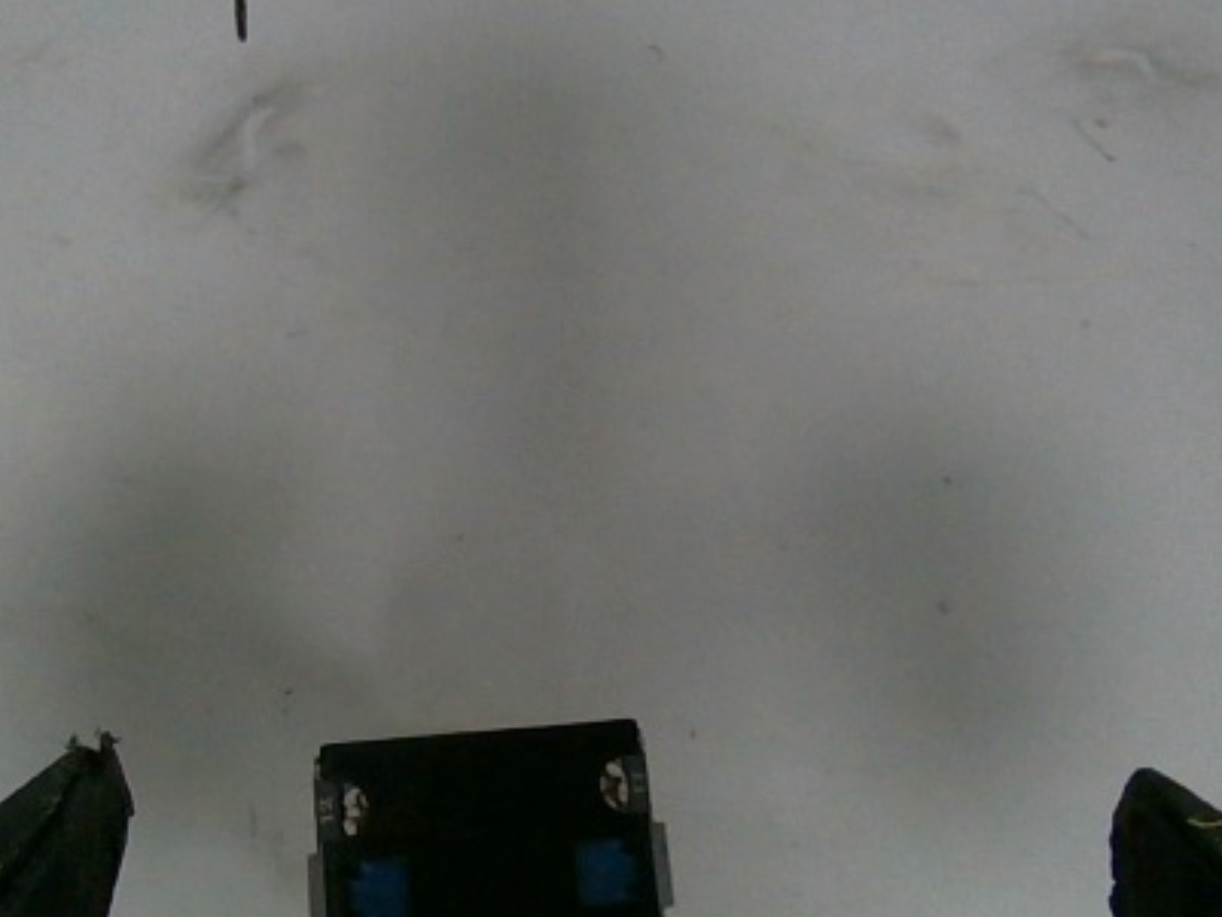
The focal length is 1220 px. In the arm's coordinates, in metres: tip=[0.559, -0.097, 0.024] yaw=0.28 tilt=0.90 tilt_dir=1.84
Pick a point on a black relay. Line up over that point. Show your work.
Black relay: at (495, 885)
Going straight down, the gripper lands at: (576, 791)
Gap right in the picture ~ -0.008 m
Gap up in the picture ~ -0.009 m
Picture right, in the arm's axes = (cos(yaw), sin(yaw)) = (cos(0.28), sin(0.28)) = (0.961, 0.276)
Picture up, in the arm's axes = (-sin(yaw), cos(yaw)) = (-0.276, 0.961)
Move = gap right * picture right + gap up * picture up = -0.008 * (0.961, 0.276) + (-0.009) * (-0.276, 0.961) = (-0.005, -0.011) m
New position = tip + move = (0.559, -0.097) + (-0.005, -0.011) = (0.554, -0.108) m
Distance to move = sqrt((-0.005)**2 + (-0.011)**2) = 0.012 m
Lined up already (within 0.02 m)? 0.012 < 0.02, so yes
